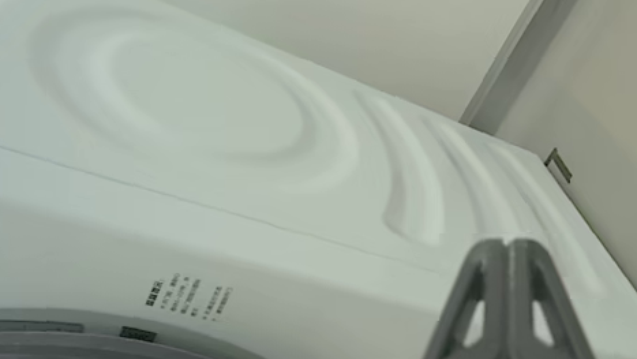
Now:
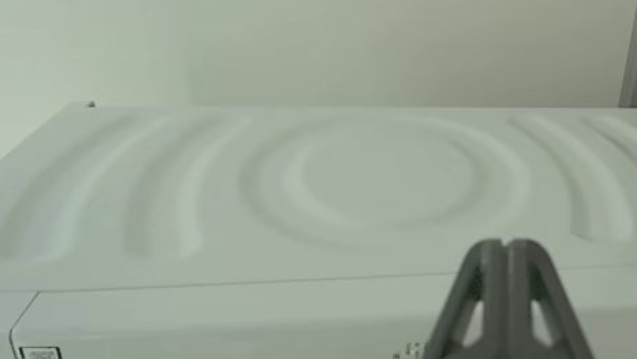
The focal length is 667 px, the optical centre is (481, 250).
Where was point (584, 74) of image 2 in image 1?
[436, 81]
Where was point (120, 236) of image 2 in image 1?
out of view
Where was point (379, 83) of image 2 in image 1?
[232, 5]
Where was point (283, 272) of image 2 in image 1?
[55, 153]
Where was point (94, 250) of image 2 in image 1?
out of view
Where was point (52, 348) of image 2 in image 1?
out of view
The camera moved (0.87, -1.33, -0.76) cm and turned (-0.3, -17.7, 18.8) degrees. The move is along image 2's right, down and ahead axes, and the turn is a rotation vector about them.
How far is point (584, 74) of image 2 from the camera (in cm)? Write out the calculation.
Match in image 1: (436, 81)
Lens distortion: small
Without the rotation = (436, 81) rotated by (0.3, 17.7, -18.8) degrees = (587, 65)
Parallax in y = 65 - 74 = -9 px, too small to triangulate
Depth by eye: about 100.7 cm
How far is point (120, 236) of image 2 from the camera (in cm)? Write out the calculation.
Match in image 1: out of view, so can't triangulate
Depth by eye: about 55.6 cm
